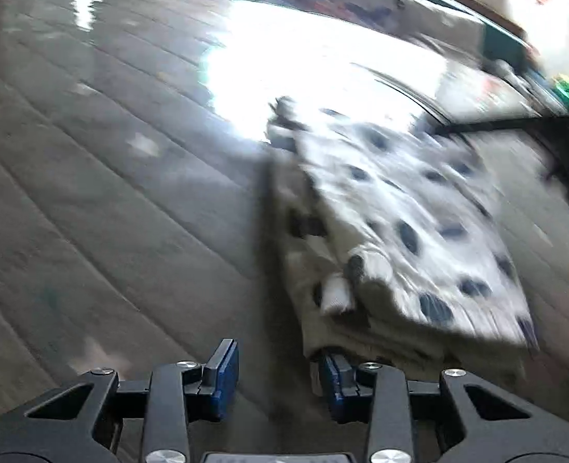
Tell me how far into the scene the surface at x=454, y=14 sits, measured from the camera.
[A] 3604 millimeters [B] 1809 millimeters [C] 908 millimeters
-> B
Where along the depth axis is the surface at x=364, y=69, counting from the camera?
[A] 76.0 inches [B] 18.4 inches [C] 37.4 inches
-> B
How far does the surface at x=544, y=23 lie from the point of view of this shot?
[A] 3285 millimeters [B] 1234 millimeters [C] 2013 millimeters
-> C
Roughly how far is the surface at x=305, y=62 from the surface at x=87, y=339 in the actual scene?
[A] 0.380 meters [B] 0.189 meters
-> A
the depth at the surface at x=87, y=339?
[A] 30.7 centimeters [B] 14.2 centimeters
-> B
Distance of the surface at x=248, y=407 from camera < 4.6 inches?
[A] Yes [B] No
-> B
